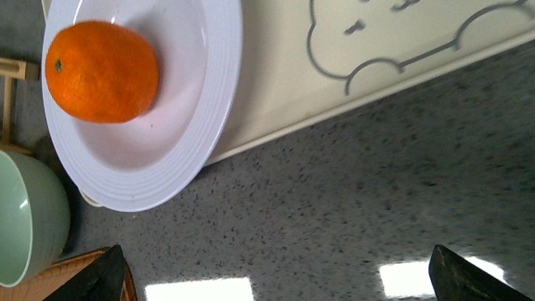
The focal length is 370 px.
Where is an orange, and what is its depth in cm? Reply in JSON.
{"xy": [102, 71], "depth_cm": 24.1}
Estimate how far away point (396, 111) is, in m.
0.192
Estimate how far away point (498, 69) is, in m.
0.165
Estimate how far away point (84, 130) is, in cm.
32.0
